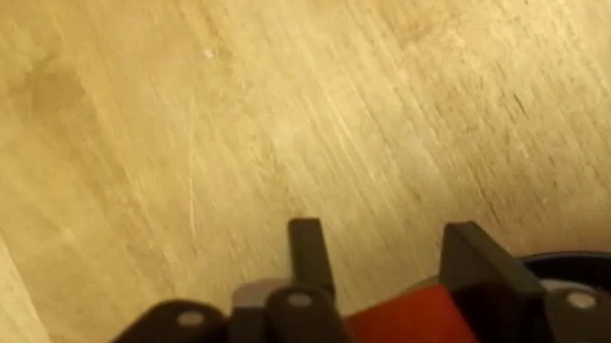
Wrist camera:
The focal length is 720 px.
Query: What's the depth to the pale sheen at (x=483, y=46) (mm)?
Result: The depth is 359 millimeters.
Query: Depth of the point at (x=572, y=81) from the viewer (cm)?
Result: 35.4 centimeters, roughly.
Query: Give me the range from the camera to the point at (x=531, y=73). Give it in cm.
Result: 35.6 centimeters or so.
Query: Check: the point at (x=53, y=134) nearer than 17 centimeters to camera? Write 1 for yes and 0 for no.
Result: 0
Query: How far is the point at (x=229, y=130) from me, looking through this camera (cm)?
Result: Roughly 36.9 centimeters from the viewpoint.
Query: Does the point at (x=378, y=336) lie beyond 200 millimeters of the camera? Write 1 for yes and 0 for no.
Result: 0
